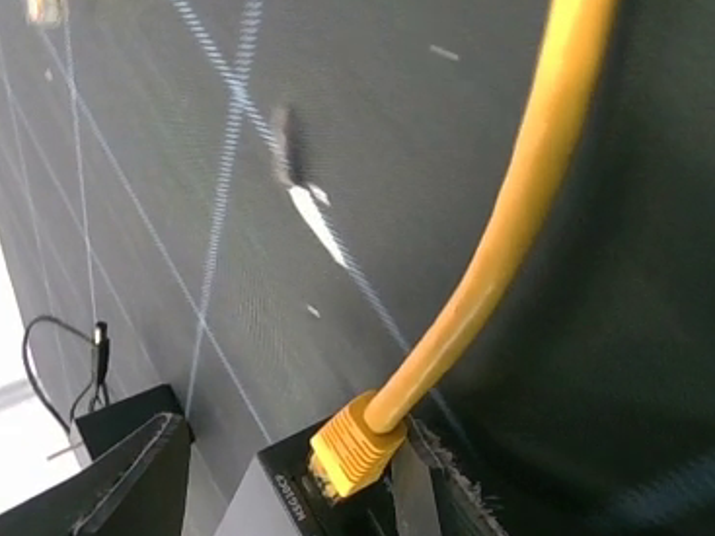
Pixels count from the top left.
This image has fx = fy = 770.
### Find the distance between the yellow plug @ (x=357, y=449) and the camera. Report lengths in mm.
141

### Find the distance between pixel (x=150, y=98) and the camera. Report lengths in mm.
215

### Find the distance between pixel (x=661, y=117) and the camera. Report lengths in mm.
82

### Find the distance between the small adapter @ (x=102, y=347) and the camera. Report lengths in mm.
336

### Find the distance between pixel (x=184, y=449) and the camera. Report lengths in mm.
137

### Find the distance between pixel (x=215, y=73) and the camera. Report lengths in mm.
172

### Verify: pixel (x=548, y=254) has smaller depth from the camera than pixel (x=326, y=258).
yes

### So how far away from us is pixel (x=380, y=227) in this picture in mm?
136

